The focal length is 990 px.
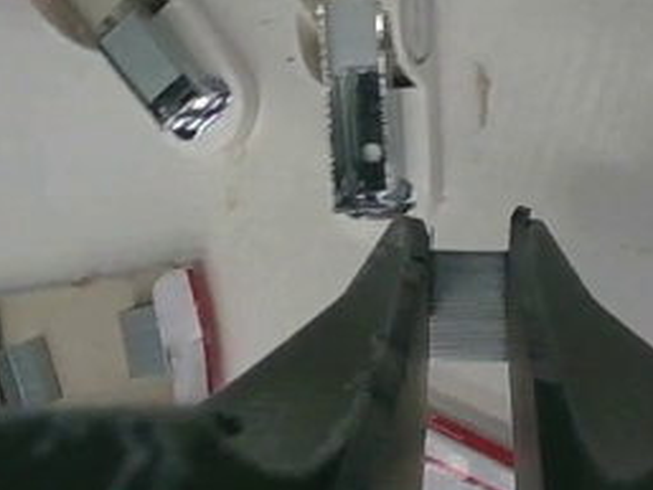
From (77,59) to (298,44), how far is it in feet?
0.217

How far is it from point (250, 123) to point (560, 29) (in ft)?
0.275

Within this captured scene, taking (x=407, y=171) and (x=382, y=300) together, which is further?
(x=407, y=171)

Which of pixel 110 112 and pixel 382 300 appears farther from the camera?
pixel 110 112

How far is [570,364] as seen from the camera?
0.291 ft

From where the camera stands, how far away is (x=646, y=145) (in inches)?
8.77

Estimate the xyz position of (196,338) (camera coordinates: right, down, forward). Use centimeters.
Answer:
(-3.2, 2.3, 26.6)

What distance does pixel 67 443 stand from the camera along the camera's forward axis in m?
0.036

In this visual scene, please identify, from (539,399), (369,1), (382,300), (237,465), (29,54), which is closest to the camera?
(237,465)

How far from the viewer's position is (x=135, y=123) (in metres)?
0.276

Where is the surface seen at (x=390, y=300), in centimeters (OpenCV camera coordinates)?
(0.7, 0.6, 10.8)

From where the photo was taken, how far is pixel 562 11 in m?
0.226

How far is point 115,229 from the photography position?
0.282 metres

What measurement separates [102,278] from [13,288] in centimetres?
3.0

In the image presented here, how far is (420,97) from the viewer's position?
0.786 ft

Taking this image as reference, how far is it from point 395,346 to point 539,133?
148mm

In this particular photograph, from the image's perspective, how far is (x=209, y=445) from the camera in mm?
41

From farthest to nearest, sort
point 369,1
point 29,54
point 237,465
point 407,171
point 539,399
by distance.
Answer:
point 29,54 > point 407,171 > point 369,1 > point 539,399 > point 237,465

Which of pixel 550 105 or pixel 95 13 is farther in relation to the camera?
pixel 95 13

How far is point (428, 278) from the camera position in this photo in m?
0.123

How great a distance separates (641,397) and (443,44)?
170 millimetres

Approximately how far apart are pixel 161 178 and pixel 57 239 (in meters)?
0.037

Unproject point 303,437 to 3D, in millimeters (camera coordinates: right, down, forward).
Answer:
(-1, 14, 74)
